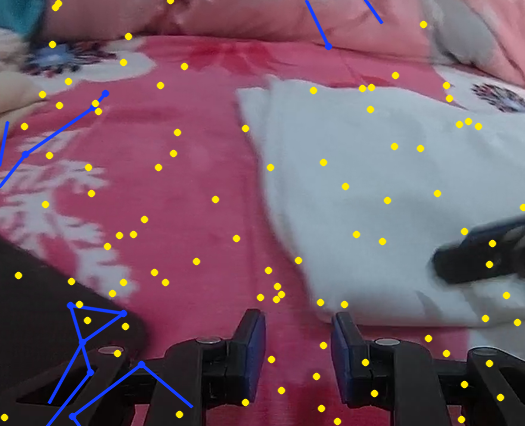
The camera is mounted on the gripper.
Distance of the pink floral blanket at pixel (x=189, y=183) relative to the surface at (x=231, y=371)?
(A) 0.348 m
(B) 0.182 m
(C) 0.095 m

B

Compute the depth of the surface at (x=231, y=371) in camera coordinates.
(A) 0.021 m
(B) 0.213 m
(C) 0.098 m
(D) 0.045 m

C

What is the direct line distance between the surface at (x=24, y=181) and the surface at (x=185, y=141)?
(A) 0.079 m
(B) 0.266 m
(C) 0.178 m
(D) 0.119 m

D

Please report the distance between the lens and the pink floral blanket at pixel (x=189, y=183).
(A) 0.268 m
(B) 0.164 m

A

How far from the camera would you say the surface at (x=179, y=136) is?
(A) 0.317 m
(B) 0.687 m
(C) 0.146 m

A

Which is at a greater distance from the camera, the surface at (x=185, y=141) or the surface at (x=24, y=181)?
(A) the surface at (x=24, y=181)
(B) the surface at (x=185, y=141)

B

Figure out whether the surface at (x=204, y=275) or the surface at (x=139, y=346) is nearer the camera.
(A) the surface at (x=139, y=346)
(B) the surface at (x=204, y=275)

A

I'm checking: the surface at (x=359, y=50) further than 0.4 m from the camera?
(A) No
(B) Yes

B

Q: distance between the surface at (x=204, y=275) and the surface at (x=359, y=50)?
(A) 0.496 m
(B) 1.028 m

A

